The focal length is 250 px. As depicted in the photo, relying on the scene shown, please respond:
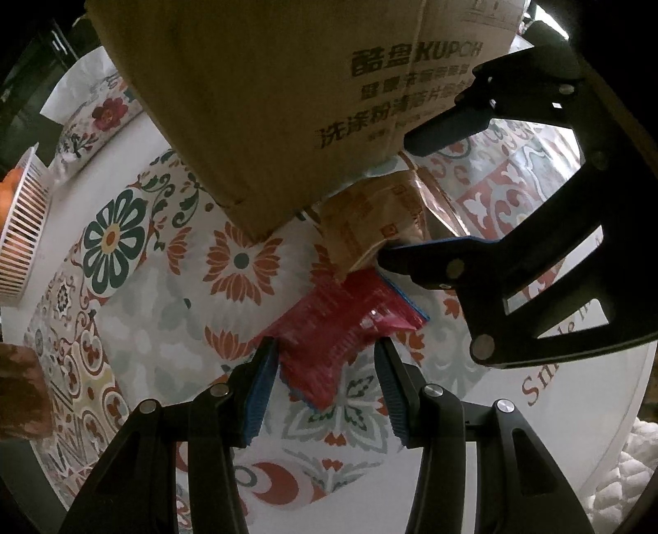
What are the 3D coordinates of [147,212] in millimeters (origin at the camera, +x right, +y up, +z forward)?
(-143, 53, 159)

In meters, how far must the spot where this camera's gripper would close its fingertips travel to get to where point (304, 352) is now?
0.023

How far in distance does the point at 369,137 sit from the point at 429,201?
0.047 meters

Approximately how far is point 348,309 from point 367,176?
0.312ft

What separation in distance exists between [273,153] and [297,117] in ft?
0.058

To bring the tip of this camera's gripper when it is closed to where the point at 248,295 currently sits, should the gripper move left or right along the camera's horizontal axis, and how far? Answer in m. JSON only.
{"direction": "left", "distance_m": 0.045}

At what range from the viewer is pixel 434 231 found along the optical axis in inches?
4.28

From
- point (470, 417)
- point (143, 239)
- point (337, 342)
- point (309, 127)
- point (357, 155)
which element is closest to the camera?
point (470, 417)

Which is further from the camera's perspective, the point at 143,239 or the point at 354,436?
the point at 143,239

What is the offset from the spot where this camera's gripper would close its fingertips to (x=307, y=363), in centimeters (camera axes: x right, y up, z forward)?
(-0.8, -0.3, -2.3)

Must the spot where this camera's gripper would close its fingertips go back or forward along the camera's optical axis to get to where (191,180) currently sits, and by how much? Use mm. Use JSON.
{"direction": "forward", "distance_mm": 33}

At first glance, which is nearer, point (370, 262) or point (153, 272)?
point (370, 262)

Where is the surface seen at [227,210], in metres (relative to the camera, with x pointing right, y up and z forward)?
(-0.044, 0.030, 0.103)

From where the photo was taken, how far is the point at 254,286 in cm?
14.4

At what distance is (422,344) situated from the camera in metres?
0.134

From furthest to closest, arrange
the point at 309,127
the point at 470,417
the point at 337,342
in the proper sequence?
the point at 337,342 → the point at 309,127 → the point at 470,417

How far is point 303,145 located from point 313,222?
5.9 cm

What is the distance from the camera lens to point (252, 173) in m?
0.092

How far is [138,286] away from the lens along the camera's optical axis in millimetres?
146

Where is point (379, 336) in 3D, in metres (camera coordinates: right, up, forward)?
(0.024, -0.026, 0.112)

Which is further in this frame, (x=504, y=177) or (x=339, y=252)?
(x=504, y=177)

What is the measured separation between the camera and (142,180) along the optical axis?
0.168 meters

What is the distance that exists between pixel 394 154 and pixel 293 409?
0.575ft

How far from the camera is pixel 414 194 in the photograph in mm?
111

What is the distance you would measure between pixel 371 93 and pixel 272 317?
0.411 ft

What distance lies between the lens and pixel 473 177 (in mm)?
159

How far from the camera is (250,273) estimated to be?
0.478ft
